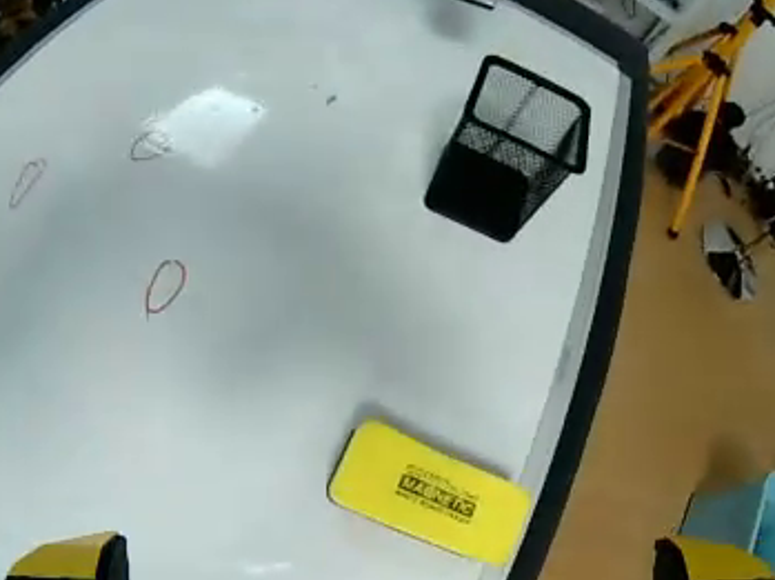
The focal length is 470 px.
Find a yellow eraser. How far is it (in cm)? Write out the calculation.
Pixel: (396, 481)
Edge pixels: (413, 534), (448, 457)
Size in the image = sqrt((448 - 413)^2 + (534 - 457)^2) = 85 px
Actual size: about 4.6 cm
Distance from the camera = focal length * actual size / size in the image = 470 * 4.6 / 85 = 25.4 cm
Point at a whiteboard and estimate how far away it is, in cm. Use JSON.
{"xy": [165, 265], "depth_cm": 27.3}
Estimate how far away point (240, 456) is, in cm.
25.0
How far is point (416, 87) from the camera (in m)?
0.368
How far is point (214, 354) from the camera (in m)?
0.264
